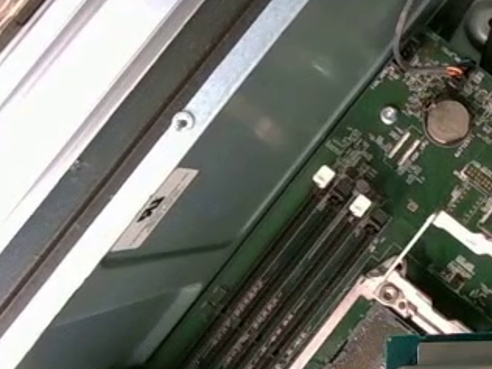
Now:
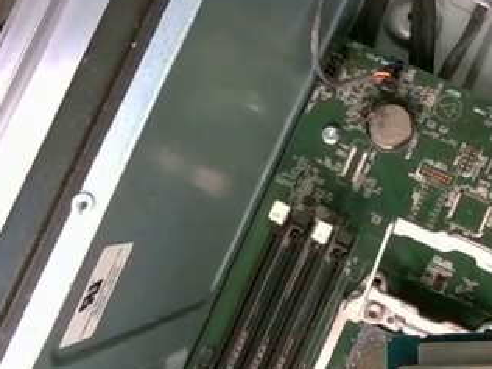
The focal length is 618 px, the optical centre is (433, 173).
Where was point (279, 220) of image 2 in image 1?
[322, 184]
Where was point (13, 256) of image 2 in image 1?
[106, 154]
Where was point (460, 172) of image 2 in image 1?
out of view
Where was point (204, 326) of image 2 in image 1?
[223, 266]
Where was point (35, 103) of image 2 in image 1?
[113, 14]
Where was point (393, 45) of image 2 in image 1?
[468, 45]
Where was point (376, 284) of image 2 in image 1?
[398, 267]
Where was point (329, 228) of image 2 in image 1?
[367, 203]
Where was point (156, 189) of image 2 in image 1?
[233, 125]
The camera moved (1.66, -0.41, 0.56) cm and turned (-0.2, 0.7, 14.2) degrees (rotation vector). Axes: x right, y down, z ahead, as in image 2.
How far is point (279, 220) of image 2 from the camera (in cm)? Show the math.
Same point in image 1: (322, 184)
Lens distortion: small
Without the rotation = (322, 184) rotated by (0.2, -0.7, -14.2) degrees = (320, 210)
Disparity in x = 320 - 279 = 41 px
Pixels from centre = 320 - 433 = -113 px
Depth = (focal length × move right - pixels from centre × move ahead) / disparity = (618 × 1.66 - (-113) × 0.56) / 41 = (1025.88 - (-63.28)) / 41 = 1089.16 / 41 = 26.6 cm
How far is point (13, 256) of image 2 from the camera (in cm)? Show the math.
Same point in image 1: (106, 154)
Lens distortion: too large to triangulate
Estimated depth ≈ 13.2 cm
